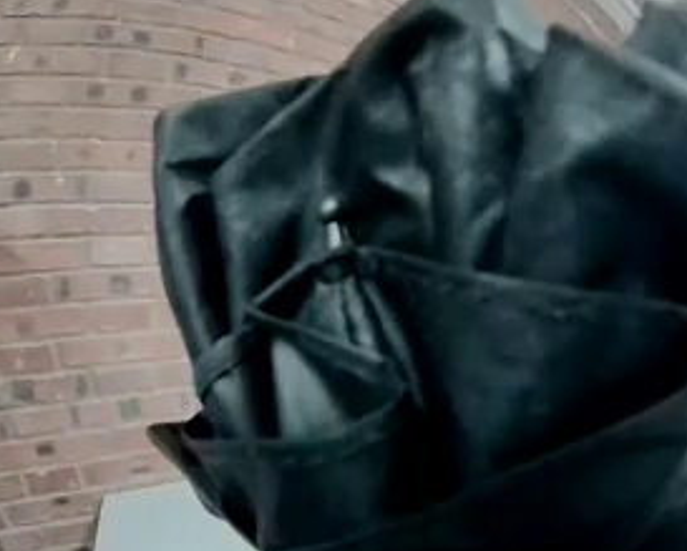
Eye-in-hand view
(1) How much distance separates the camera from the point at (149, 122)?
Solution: About 29.3 in.
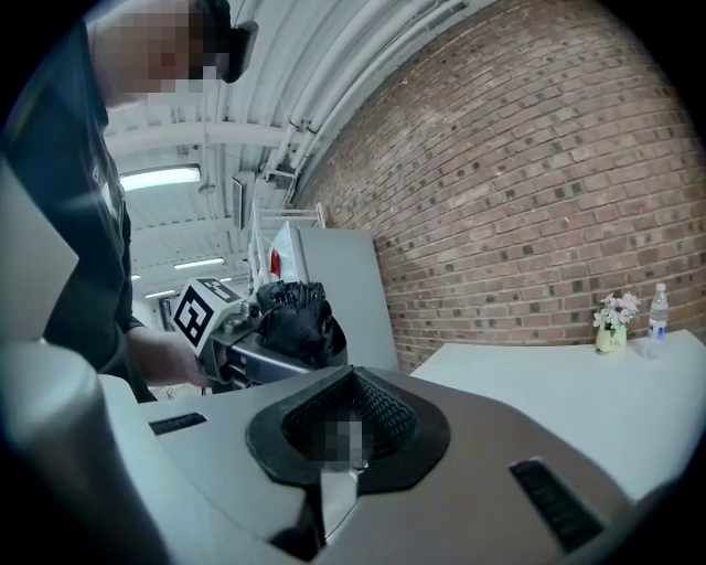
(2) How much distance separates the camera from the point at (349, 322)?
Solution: About 33.9 in.
